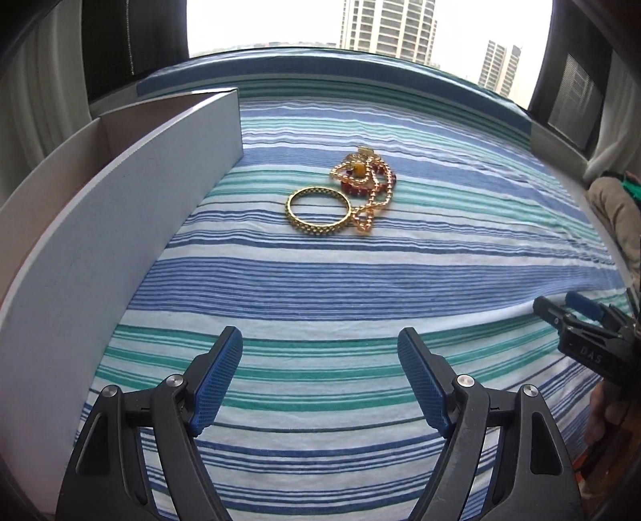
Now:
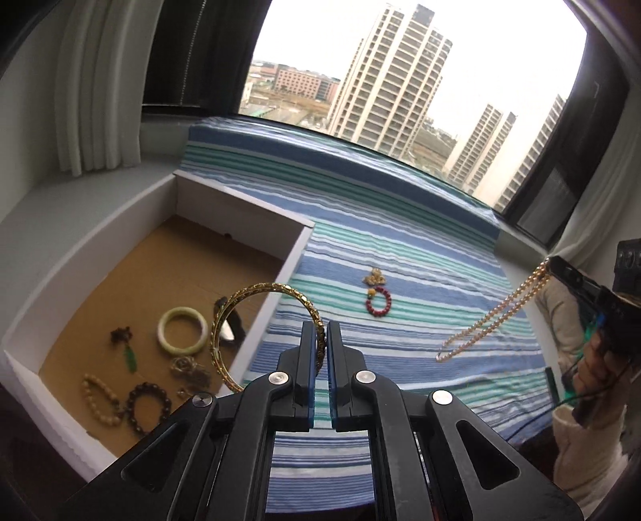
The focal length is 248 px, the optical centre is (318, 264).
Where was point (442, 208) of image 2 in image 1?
[453, 95]
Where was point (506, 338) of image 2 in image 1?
[579, 244]
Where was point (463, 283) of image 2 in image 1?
[504, 172]
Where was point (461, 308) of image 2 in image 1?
[511, 198]
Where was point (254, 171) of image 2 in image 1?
hidden
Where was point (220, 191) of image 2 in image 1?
[134, 106]
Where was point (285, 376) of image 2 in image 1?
on the gripper
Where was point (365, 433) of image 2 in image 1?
[341, 441]
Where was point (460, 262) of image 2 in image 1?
[494, 152]
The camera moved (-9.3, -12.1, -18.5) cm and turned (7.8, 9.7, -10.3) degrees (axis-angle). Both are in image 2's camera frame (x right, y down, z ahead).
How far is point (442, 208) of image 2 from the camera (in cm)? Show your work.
Match in image 1: (453, 95)
Lens distortion: too large to triangulate
Depth by eye ≈ 77.6 cm
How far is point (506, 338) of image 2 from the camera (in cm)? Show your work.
Match in image 1: (579, 244)
Lens distortion: too large to triangulate
Depth by eye ≈ 52.4 cm
